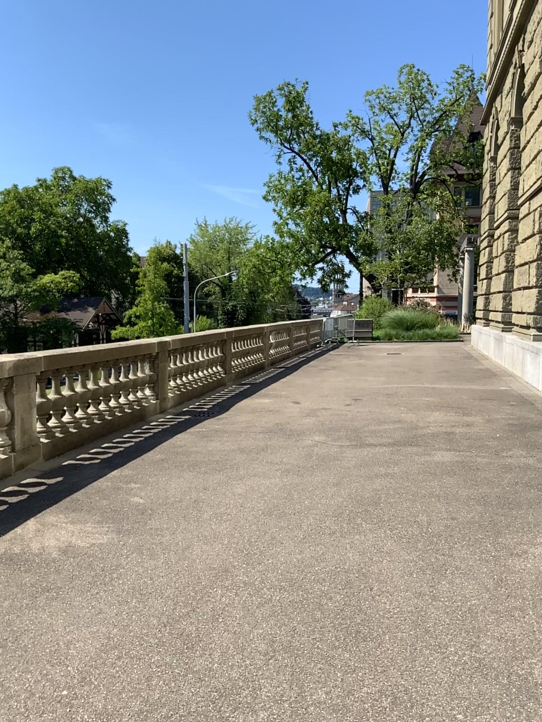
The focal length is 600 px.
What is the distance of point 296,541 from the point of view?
3758mm

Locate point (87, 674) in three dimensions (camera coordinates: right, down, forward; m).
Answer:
(-0.73, 1.29, 2.43)

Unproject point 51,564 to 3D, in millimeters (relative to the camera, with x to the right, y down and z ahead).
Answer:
(-1288, 1242, 3553)

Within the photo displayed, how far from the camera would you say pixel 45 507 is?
471cm

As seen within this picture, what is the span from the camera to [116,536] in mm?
3930

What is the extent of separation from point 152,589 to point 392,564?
1.33 meters

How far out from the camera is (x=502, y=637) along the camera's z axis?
266 centimetres

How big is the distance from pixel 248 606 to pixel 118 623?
2.03 ft

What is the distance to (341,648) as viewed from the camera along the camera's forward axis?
2.57 m

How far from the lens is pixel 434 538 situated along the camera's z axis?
3773 mm

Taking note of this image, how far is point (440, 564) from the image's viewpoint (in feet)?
11.1

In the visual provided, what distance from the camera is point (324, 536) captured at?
152 inches

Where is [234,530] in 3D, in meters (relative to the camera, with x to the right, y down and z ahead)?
(-0.23, 1.16, 3.95)

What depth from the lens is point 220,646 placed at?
8.55 ft

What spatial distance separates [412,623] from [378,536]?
1069 mm
